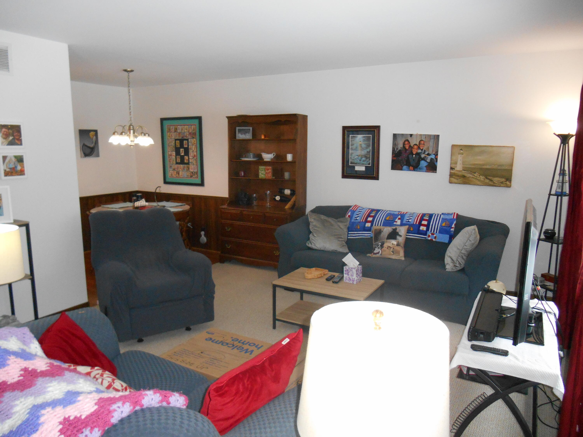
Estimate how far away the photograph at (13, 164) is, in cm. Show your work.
Opposite edges: (12, 154), (12, 177)
Physical size across the view ≈ 18.9 cm
Apparent size = 177 - 154 = 23 px
Focal length ≈ 440 px
Depth = focal length * physical size / apparent size = 440 * 18.9 / 23 = 361.6 cm
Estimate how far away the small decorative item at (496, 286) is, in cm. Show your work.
Opposite edges: (486, 284), (505, 293)
Physical size across the view ≈ 13.4 cm
Apparent size = sqrt((505 - 486)^2 + (293 - 284)^2) = 21 px
Depth = focal length * physical size / apparent size = 440 * 13.4 / 21 = 280.8 cm
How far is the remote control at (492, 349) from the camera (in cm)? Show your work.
Opposite edges: (470, 346), (508, 353)
Physical size across the view ≈ 18.6 cm
Apparent size = sqrt((508 - 470)^2 + (353 - 346)^2) = 39 px
Depth = focal length * physical size / apparent size = 440 * 18.6 / 39 = 209.8 cm
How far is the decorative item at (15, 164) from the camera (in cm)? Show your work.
Opposite edges: (13, 154), (13, 177)
Physical size across the view ≈ 18.7 cm
Apparent size = 177 - 154 = 23 px
Depth = focal length * physical size / apparent size = 440 * 18.7 / 23 = 357.7 cm
